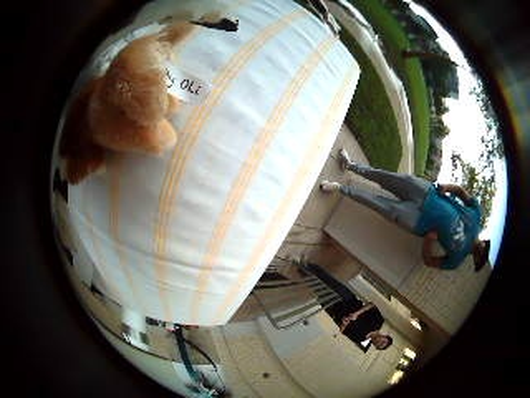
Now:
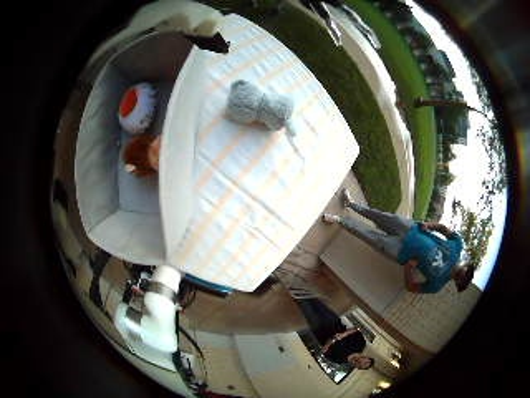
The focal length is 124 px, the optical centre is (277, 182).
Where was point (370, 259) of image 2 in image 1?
[380, 228]
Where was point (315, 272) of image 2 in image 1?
[322, 245]
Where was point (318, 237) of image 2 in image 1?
[319, 210]
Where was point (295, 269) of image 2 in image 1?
[299, 247]
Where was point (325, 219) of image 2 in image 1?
[323, 188]
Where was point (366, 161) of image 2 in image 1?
[361, 114]
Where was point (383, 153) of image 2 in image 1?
[378, 103]
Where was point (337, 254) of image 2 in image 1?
[342, 225]
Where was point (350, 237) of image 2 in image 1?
[355, 206]
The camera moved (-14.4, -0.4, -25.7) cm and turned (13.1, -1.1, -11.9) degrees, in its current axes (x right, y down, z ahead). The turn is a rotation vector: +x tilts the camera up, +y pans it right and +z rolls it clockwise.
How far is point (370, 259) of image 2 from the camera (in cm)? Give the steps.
Same point in image 1: (380, 228)
Lens distortion: too large to triangulate
Depth ≈ 108.7 cm
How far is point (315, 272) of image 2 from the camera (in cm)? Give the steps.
Same point in image 1: (322, 245)
Lens distortion: too large to triangulate
Depth ≈ 168.0 cm
